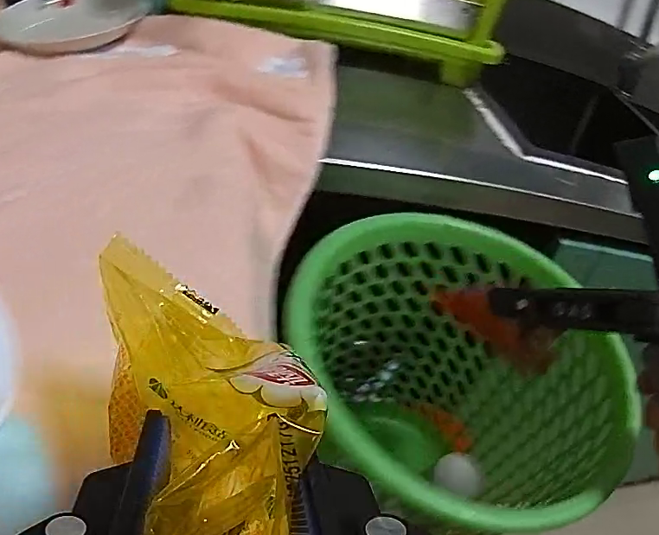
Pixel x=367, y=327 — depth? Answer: ~0.483 metres.
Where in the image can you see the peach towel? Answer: x=84, y=150
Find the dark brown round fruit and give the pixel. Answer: I don't see any dark brown round fruit in this image.
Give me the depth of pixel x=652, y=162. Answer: ~0.231 metres.
